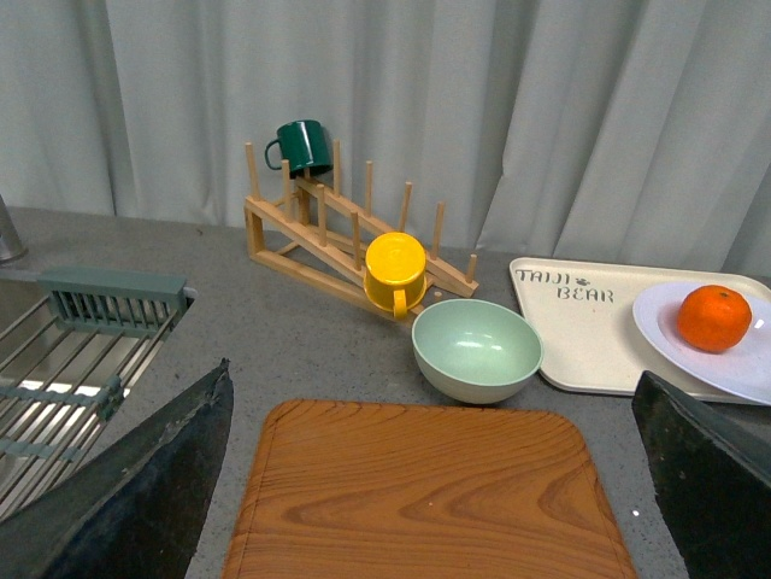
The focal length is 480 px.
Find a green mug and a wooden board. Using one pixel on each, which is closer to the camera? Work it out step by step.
Green mug: pixel (301, 147), depth ≈ 67.4 cm
Wooden board: pixel (422, 495), depth ≈ 39.4 cm
Compare the depths: 39.4 < 67.4
Closer: wooden board
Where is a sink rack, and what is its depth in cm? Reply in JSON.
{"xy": [72, 361], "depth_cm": 60.7}
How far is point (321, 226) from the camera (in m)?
0.641
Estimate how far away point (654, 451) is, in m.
0.091
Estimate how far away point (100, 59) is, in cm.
68.3
